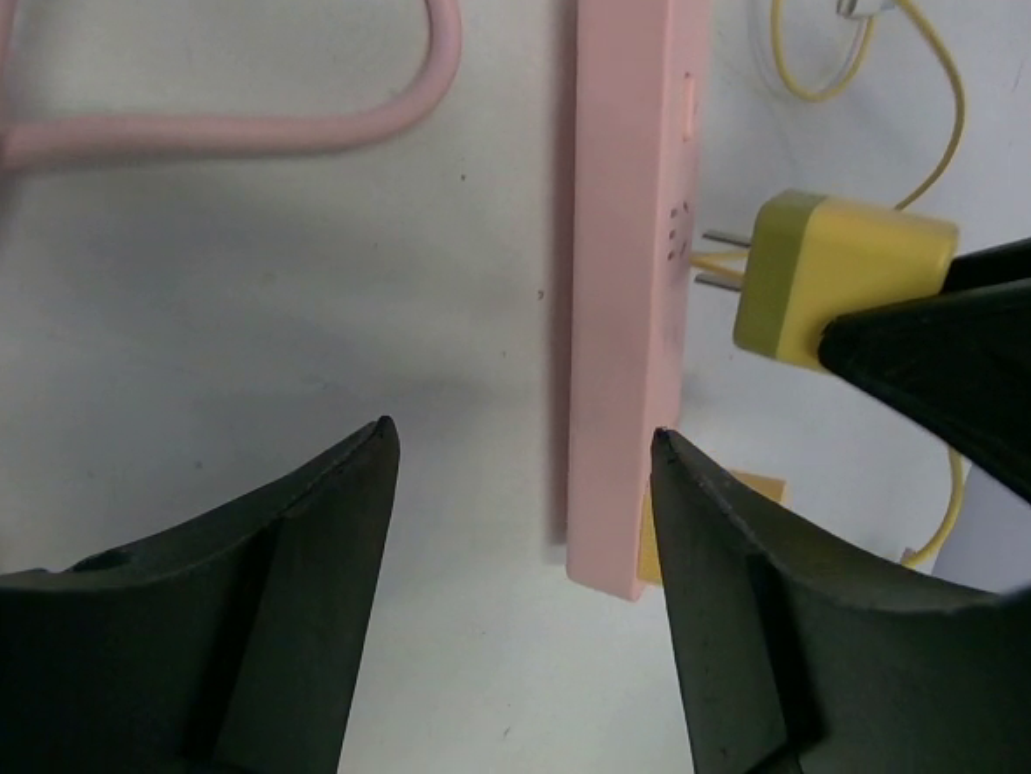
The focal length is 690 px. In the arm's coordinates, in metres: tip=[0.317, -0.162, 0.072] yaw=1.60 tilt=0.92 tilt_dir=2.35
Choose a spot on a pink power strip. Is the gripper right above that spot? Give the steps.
Pink power strip: pixel (643, 4)
Spot straight below the gripper: (382, 375)
Gap right in the picture ~ 0.060 m
Gap up in the picture ~ 0.096 m
Picture right, in the arm's axes = (cos(yaw), sin(yaw)) = (cos(1.60), sin(1.60)) = (-0.029, 1.000)
Picture up, in the arm's axes = (-sin(yaw), cos(yaw)) = (-1.000, -0.029)
Move = gap right * picture right + gap up * picture up = 0.060 * (-0.029, 1.000) + 0.096 * (-1.000, -0.029) = (-0.098, 0.057) m
Target = tip + move = (0.317, -0.162) + (-0.098, 0.057) = (0.219, -0.105) m
Length of the move = sqrt((-0.098)**2 + 0.057**2) = 0.113 m
Lined up (within 0.02 m)? 0.113 >= 0.02, so no
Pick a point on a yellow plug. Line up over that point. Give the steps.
Yellow plug: pixel (829, 257)
Spot straight below the gripper: (382, 375)
Gap right in the picture ~ 0.070 m
Gap up in the picture ~ 0.037 m
Picture right, in the arm's axes = (cos(yaw), sin(yaw)) = (cos(1.60), sin(1.60)) = (-0.029, 1.000)
Picture up, in the arm's axes = (-sin(yaw), cos(yaw)) = (-1.000, -0.029)
Move = gap right * picture right + gap up * picture up = 0.070 * (-0.029, 1.000) + 0.037 * (-1.000, -0.029) = (-0.039, 0.069) m
Target = tip + move = (0.317, -0.162) + (-0.039, 0.069) = (0.278, -0.093) m
Length of the move = sqrt((-0.039)**2 + 0.069**2) = 0.079 m
Already lined up (within 0.02 m)? 0.079 >= 0.02, so no
